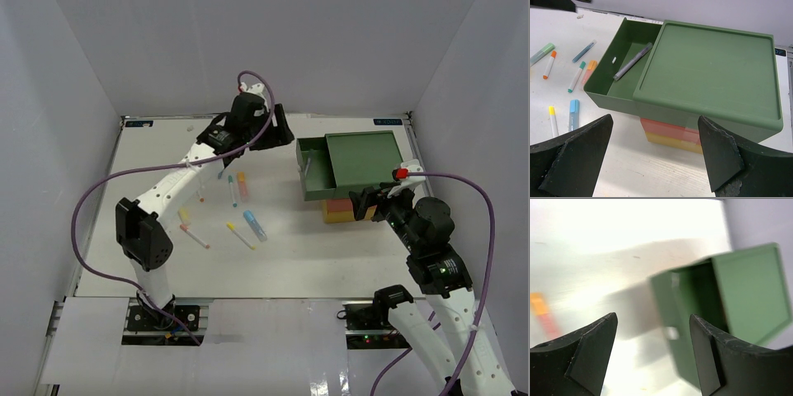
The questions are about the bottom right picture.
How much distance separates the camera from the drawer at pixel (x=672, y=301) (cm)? 22.5 centimetres.
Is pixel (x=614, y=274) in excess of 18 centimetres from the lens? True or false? True.
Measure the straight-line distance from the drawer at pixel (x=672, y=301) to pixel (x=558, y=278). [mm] 257 millimetres.
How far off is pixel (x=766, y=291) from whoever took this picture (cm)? 31.7 centimetres.
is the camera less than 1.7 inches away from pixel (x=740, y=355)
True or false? False.
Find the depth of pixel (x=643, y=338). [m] 0.420 metres.
